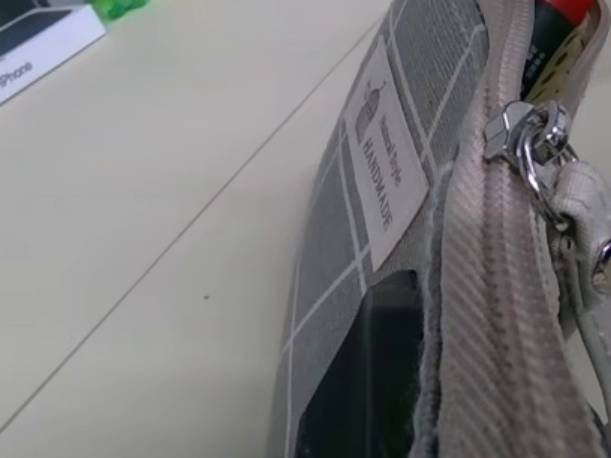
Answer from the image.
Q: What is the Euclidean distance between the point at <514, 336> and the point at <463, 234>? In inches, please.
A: 0.6 inches
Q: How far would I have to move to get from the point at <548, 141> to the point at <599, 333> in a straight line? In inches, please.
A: 1.2 inches
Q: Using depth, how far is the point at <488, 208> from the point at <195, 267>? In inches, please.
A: 6.9 inches
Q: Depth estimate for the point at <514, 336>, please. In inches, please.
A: 2.4 inches
